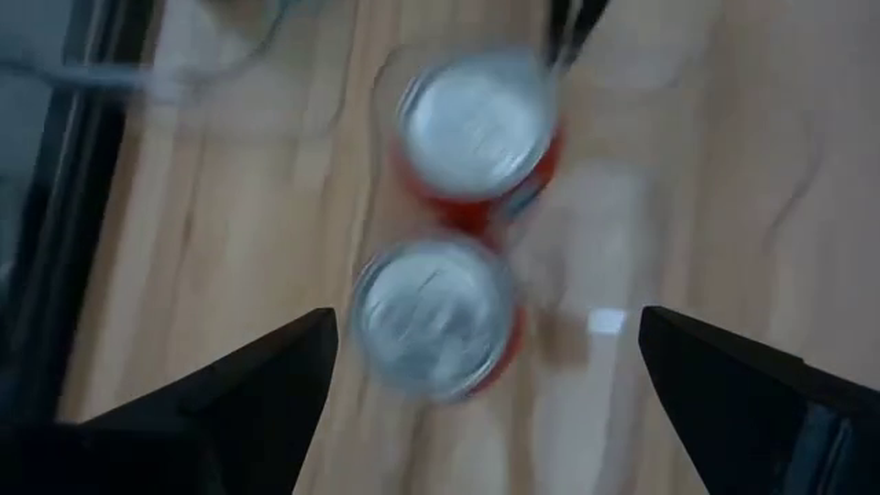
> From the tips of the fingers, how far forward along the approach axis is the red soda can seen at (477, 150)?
around 0.062 m
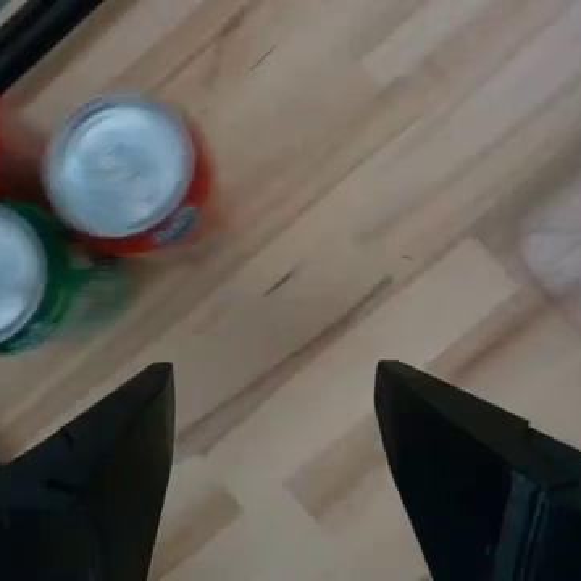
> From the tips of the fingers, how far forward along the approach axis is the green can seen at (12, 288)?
around 0.091 m
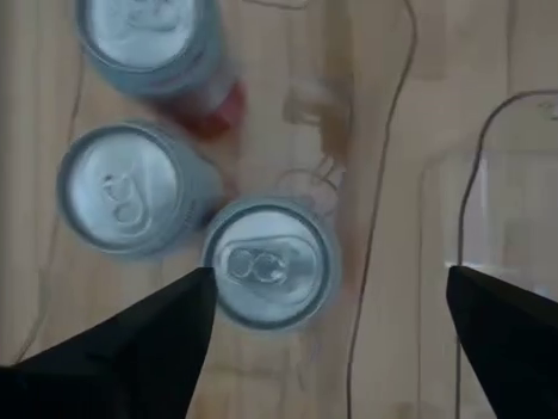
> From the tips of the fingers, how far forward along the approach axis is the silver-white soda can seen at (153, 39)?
around 0.082 m
